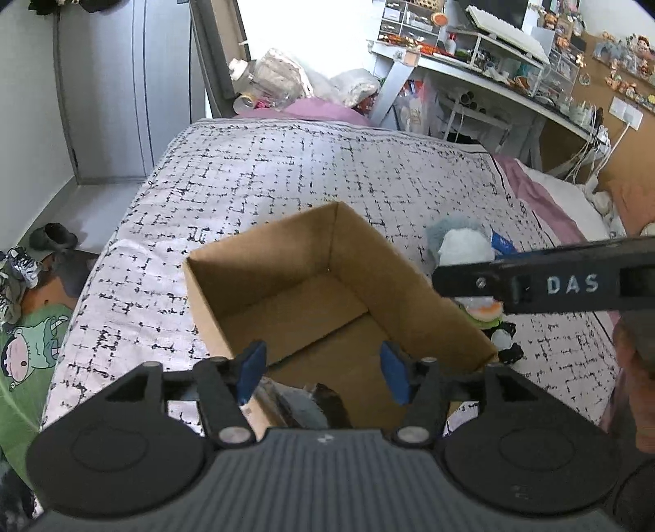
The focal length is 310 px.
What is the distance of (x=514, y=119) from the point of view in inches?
42.99

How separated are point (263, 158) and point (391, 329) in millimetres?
389

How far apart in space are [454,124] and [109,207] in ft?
5.266

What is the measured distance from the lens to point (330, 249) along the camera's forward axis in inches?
12.39

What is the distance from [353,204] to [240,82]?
1.967ft

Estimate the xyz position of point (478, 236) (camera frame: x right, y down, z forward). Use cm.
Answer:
(10.0, -2.4, 17.9)

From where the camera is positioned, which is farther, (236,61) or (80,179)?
(80,179)

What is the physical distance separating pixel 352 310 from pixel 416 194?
0.920 feet

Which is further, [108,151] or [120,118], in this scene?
[108,151]

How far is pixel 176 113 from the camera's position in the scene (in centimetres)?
105.1

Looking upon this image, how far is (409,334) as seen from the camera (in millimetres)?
266

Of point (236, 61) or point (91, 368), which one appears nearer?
point (91, 368)

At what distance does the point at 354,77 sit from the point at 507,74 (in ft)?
2.093

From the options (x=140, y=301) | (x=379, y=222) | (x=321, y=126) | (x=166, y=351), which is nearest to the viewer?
(x=166, y=351)

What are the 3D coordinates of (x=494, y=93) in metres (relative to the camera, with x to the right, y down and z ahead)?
(0.718, -0.753, 0.971)

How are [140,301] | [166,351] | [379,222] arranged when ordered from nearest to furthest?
[166,351], [140,301], [379,222]

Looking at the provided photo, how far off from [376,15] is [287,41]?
349 mm

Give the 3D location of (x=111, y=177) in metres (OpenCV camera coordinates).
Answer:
(-1.064, -0.477, 1.199)

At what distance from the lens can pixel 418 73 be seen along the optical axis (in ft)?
3.019

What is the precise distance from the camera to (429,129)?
1022mm

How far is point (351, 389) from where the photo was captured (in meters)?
0.254

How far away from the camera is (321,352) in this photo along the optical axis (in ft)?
0.912

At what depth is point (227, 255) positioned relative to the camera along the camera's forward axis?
0.248 metres
